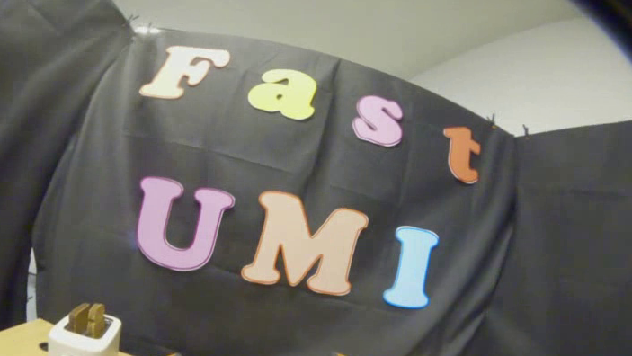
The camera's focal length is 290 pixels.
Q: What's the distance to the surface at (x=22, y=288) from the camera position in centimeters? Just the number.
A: 56.1
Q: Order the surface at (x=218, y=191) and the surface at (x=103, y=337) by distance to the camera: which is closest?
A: surface at (x=103, y=337)
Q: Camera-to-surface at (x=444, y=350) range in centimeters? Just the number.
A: 83.6
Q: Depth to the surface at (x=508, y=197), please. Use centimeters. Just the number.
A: 105.7
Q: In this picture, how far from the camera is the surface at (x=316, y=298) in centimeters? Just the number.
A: 81.8
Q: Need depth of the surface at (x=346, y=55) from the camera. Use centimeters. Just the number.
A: 239.5
